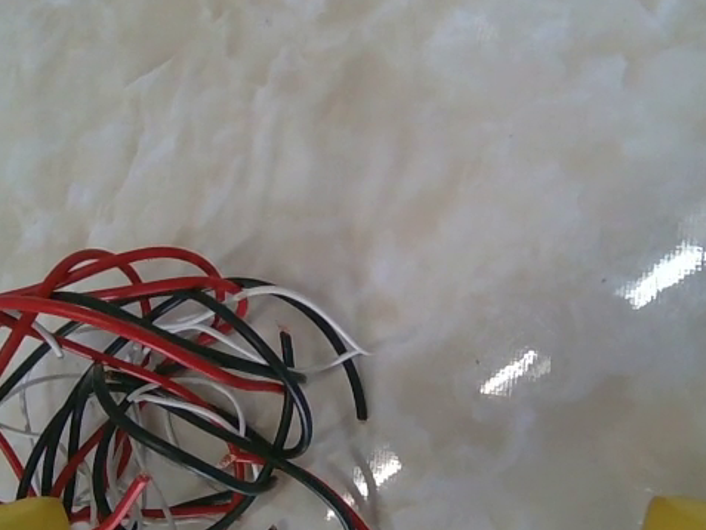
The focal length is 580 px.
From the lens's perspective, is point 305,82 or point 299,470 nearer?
point 299,470

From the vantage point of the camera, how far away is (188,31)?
22.3 centimetres

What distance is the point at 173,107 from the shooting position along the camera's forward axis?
8.73 inches

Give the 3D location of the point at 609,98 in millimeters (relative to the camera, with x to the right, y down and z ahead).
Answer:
(73, -47, 168)

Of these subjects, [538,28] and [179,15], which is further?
[179,15]

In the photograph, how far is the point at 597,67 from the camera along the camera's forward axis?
0.17 metres

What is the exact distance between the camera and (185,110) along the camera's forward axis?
220 mm

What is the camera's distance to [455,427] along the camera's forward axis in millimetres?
173

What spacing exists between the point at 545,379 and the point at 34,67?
0.24m

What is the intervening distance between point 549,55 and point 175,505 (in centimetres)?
19.4

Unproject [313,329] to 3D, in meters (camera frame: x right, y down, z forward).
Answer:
(-0.013, 0.021, 0.193)

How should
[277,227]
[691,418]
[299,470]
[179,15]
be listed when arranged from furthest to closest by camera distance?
[179,15] → [277,227] → [299,470] → [691,418]

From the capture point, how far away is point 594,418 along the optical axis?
0.16m

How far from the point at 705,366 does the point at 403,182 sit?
10.0 cm

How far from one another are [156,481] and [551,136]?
6.99 inches

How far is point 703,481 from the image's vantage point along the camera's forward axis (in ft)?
0.49

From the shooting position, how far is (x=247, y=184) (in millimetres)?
207

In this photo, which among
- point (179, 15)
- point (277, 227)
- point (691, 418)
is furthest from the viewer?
point (179, 15)

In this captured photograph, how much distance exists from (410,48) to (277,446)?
13.2cm

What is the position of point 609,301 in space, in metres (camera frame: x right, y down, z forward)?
(0.072, 0.010, 0.162)

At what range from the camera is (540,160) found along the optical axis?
173 millimetres

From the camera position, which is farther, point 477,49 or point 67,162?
point 67,162

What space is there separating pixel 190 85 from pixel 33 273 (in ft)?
0.33
